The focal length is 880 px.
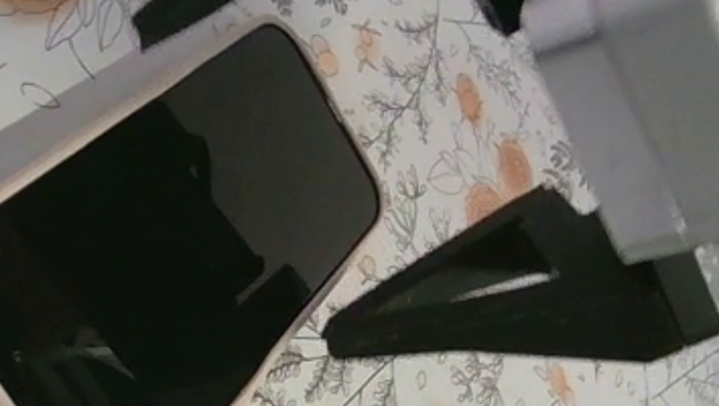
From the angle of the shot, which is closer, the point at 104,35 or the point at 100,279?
the point at 100,279

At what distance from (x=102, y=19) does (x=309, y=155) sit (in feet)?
0.244

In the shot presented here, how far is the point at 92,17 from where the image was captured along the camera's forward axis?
0.223m

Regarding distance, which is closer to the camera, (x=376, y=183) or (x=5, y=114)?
(x=5, y=114)

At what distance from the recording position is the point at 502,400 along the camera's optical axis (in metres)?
0.332

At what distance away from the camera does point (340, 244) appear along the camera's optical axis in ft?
0.874

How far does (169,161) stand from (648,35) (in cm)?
12.8

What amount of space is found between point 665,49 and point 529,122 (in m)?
0.300

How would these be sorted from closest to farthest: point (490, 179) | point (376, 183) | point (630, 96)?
point (630, 96), point (376, 183), point (490, 179)

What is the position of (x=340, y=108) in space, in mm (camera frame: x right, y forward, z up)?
(-8, 302, 32)

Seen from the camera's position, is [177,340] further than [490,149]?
No

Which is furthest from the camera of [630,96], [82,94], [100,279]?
[82,94]

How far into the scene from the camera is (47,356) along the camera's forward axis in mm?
172

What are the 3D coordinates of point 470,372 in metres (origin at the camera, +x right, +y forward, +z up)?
(0.037, 0.320, -0.060)

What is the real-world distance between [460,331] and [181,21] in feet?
0.318

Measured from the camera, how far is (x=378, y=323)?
22.6 cm

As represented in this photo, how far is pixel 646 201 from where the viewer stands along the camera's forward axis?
0.429 ft

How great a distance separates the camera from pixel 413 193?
32.3 cm

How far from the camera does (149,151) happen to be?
21.2cm

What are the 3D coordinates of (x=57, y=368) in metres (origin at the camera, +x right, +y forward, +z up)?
(-0.062, 0.173, -0.034)

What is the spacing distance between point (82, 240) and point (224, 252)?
4.5 centimetres

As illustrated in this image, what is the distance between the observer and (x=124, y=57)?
0.229 m
